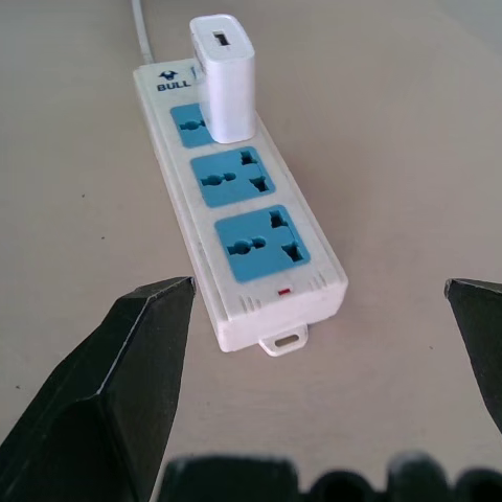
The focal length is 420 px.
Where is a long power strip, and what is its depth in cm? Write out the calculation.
Location: (240, 210)
Edges: (178, 222), (294, 181)
Apparent size = √((294 − 178)² + (222 − 181)²) = 123 px
True size ≈ 5.7 cm
Distance = focal length × true size ÷ apparent size = 420 × 5.7 ÷ 123 = 19.5 cm
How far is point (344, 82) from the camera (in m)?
0.315
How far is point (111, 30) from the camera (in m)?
0.317
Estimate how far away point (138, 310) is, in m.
0.074
